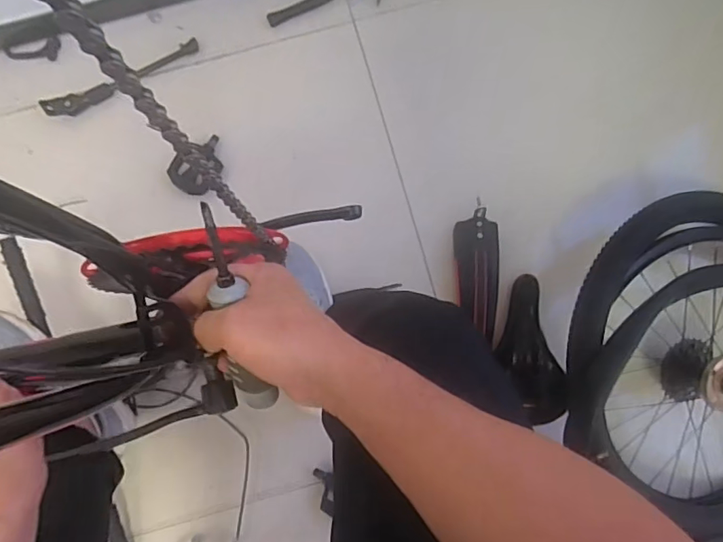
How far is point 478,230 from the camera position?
0.88 meters

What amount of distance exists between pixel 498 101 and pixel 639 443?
2.001ft

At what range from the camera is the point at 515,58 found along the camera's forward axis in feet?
3.11

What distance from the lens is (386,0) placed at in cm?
97.5

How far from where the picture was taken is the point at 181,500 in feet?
2.84

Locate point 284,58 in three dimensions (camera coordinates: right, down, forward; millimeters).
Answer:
(-137, -381, 971)

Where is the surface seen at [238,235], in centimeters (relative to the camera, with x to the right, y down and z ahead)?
(-9.2, -2.5, 39.5)

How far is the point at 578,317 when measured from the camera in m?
0.71

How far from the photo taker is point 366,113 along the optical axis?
0.93 metres

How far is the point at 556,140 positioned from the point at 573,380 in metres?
0.41

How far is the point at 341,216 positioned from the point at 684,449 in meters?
0.69

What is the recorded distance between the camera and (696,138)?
3.747ft

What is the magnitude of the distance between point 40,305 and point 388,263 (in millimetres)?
544

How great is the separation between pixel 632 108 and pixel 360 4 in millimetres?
531

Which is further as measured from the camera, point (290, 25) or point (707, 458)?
point (290, 25)

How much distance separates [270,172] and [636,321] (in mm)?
634

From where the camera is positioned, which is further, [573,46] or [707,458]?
[573,46]

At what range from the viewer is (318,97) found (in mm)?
952

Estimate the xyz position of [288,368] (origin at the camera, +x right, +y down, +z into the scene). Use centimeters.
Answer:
(-4.5, 6.2, 32.1)

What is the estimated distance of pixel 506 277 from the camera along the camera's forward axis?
90.6 cm
